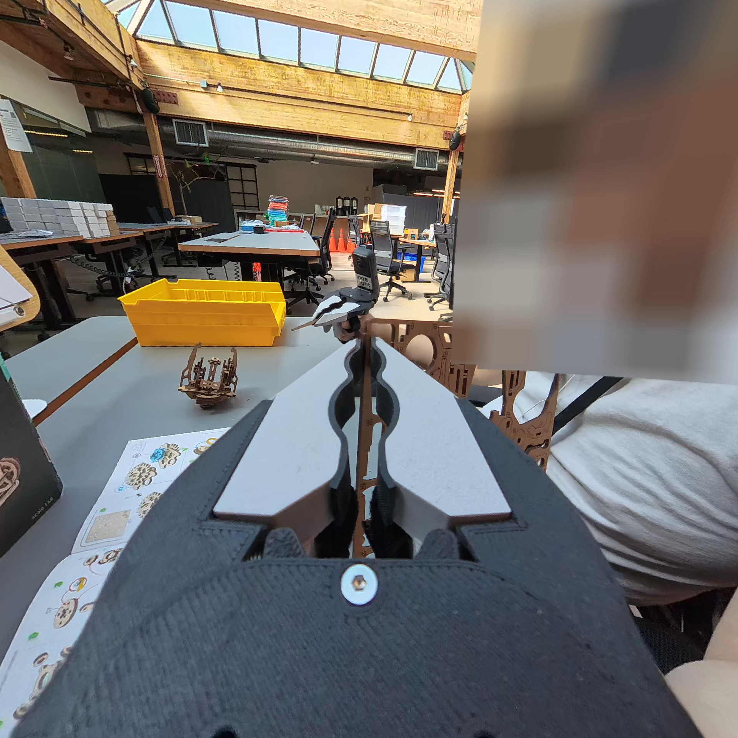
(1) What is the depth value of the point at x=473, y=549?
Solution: 5.8 cm
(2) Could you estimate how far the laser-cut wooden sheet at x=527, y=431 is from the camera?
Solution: 18.5 cm
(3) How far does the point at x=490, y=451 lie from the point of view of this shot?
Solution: 7.8 cm
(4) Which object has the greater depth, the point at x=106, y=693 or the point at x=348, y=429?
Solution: the point at x=348, y=429
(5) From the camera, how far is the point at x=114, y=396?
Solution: 47.3 cm
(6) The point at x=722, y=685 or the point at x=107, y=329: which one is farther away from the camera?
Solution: the point at x=107, y=329
